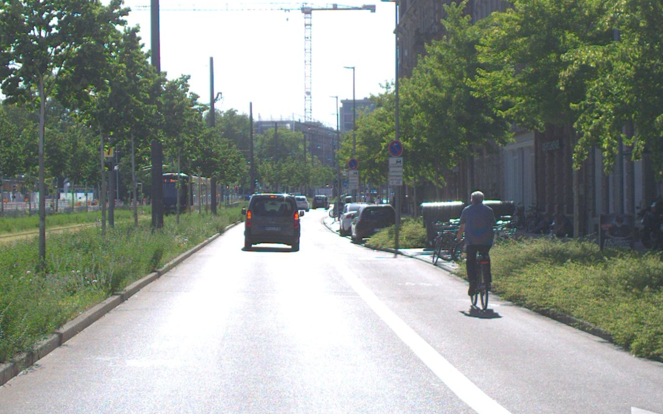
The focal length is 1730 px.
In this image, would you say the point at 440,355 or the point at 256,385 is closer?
the point at 256,385

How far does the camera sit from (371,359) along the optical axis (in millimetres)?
17158

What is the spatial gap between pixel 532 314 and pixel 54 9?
854 centimetres

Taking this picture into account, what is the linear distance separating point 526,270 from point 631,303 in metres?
8.86

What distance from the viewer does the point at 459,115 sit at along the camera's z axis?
187ft

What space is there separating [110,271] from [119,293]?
1.38 metres

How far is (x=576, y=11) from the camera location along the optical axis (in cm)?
3700

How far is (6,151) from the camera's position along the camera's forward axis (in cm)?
7635

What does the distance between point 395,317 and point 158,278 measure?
829cm

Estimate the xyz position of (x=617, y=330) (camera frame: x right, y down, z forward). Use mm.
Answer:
(3357, 1444, 20373)

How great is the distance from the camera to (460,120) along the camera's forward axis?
2249 inches

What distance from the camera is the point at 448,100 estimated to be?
5744 cm

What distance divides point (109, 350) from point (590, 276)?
10564 millimetres

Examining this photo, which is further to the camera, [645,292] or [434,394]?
[645,292]

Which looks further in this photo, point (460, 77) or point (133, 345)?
point (460, 77)

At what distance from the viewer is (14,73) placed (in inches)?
1045

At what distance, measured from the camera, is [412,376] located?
15.8m

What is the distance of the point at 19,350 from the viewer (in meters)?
15.0

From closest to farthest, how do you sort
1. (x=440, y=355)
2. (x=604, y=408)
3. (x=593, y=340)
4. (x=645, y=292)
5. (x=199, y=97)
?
(x=604, y=408)
(x=440, y=355)
(x=593, y=340)
(x=645, y=292)
(x=199, y=97)

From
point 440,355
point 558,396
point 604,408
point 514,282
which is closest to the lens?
point 604,408

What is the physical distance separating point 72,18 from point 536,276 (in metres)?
8.79

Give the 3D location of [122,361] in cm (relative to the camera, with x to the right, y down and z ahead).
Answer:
(-199, 146, 1638)

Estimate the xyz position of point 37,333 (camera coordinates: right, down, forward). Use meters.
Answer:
(-2.71, 1.16, 15.84)
